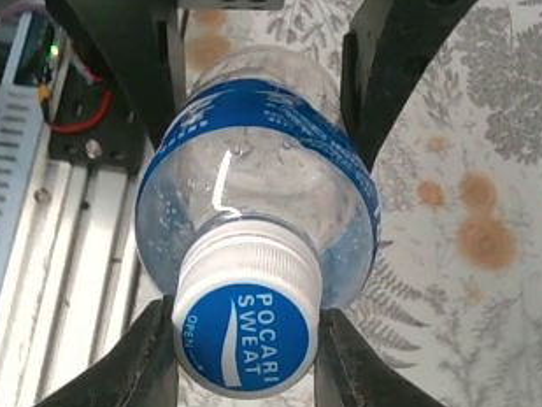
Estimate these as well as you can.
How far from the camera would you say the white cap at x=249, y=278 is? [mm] ~130 mm
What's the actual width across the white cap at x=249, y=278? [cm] ~2.7 cm
